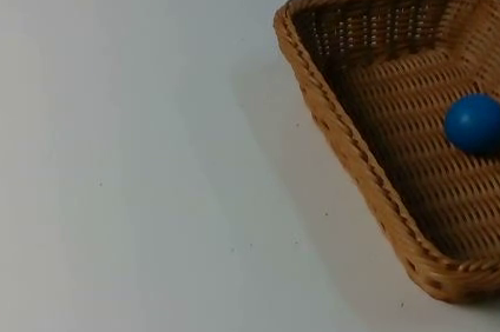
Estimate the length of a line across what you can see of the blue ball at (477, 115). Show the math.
True size: about 4.5 cm
Edges: (477, 94), (477, 154)
Size in pixels = 154 - 94 = 60 px
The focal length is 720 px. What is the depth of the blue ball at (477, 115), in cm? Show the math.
Distance = focal length * true size / size in pixels = 720 * 4.5 / 60 = 54.0 cm
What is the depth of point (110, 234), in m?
0.51
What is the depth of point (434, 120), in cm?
58.6
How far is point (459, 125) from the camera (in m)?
0.54
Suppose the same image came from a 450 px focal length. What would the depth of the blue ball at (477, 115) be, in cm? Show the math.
Distance = focal length * true size / size in pixels = 450 * 4.5 / 60 = 33.8 cm
